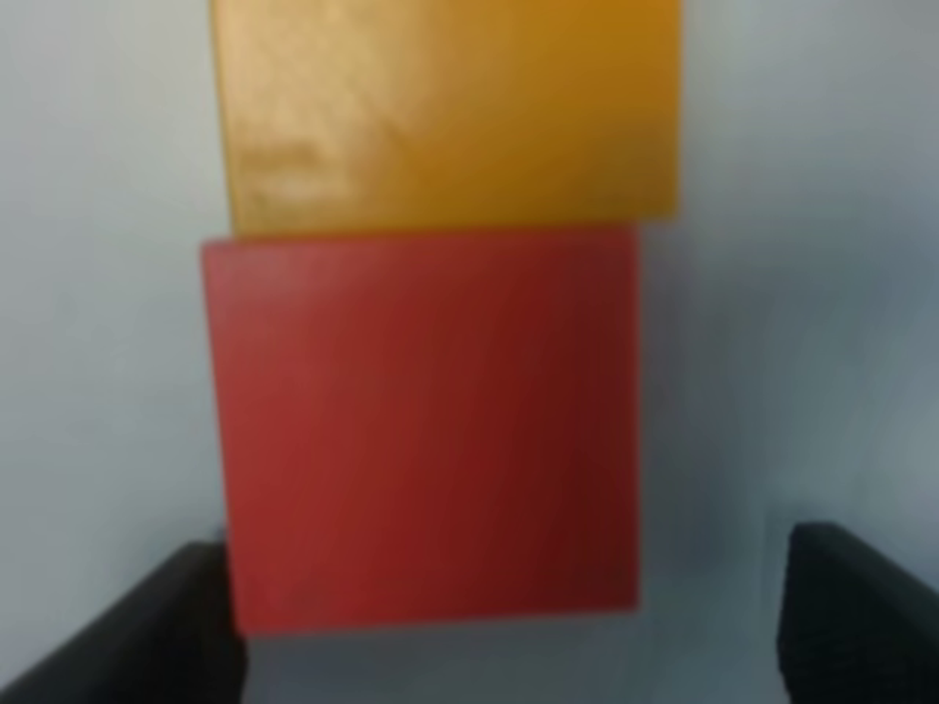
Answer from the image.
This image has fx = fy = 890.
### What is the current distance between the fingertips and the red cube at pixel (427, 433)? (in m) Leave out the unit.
0.038

